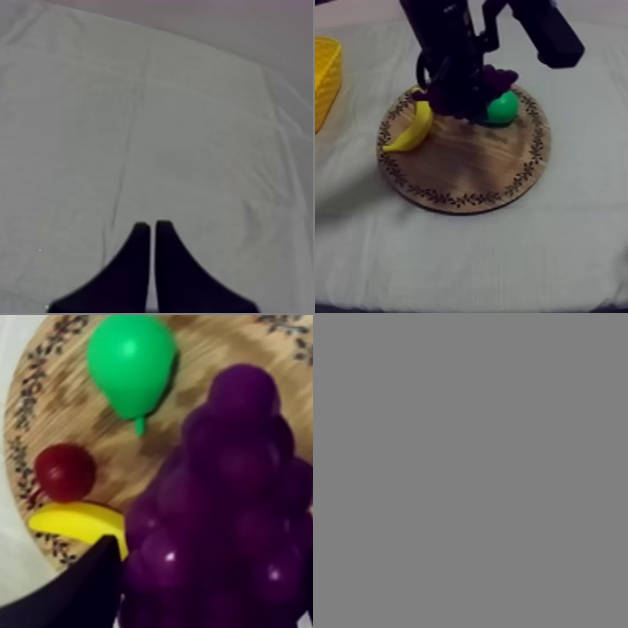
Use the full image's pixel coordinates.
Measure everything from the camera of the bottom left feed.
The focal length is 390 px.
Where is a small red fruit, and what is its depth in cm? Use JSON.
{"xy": [65, 470], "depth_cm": 29.7}
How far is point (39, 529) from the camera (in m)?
0.324
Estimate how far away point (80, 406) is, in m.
0.327
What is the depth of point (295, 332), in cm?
27.5
